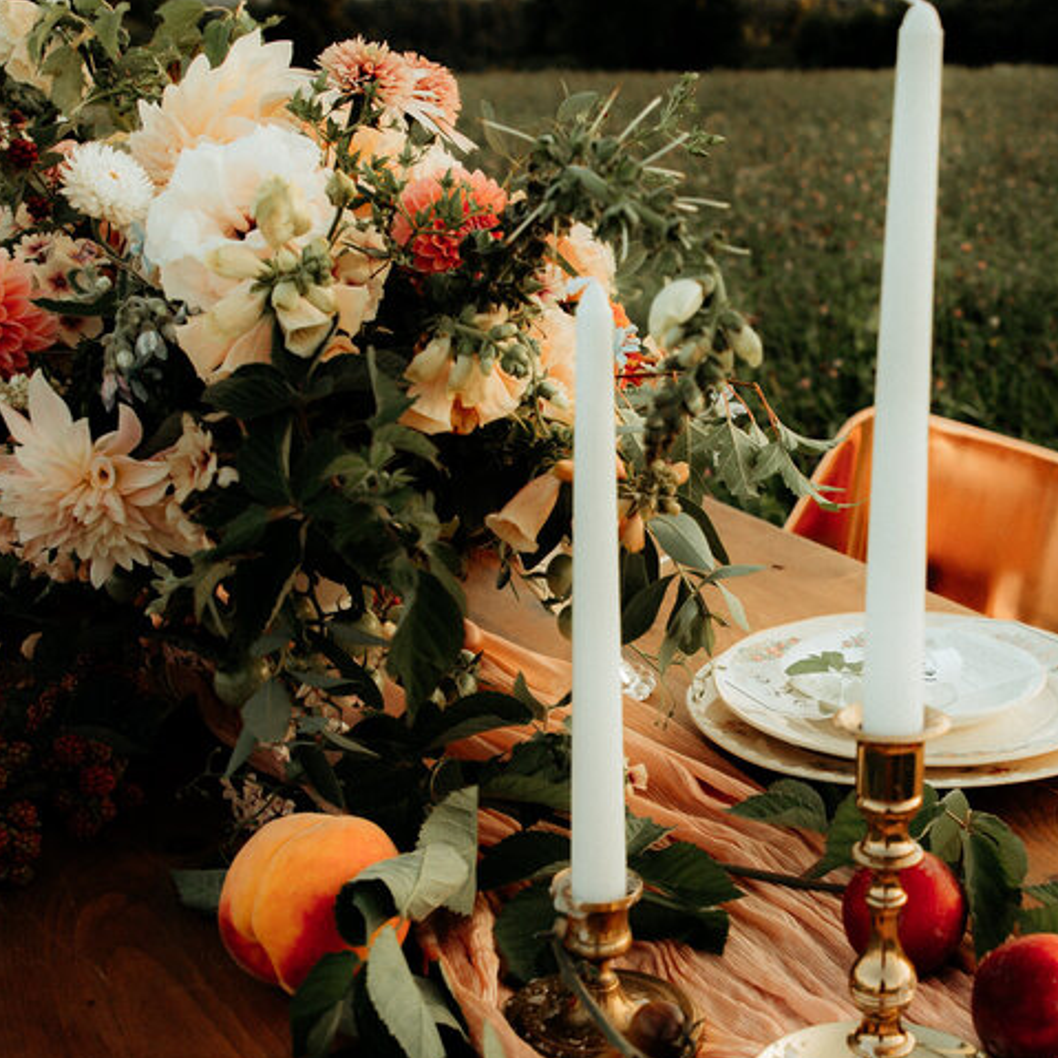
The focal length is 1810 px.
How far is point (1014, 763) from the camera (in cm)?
105.7
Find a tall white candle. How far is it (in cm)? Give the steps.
Pixel: (902, 387)
Endpoints: (886, 736), (917, 1)
Size in the image = √((917 − 886)² + (736 − 1)²) = 736 px
True size ≈ 24.4 cm
Depth = focal length × true size ÷ size in the image = 1810 × 24.4 ÷ 736 = 60.0 cm
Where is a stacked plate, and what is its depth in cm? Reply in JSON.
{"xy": [961, 676], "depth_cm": 115.2}
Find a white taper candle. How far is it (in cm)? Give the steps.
Pixel: (595, 615)
Endpoints: (595, 281), (599, 902)
Size in the image = √((599 − 595)² + (902 − 281)²) = 621 px
True size ≈ 22.5 cm
Depth = focal length × true size ÷ size in the image = 1810 × 22.5 ÷ 621 = 65.6 cm
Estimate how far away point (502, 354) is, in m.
0.887
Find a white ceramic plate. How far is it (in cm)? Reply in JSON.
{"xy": [838, 769], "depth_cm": 105.1}
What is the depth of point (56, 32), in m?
1.110
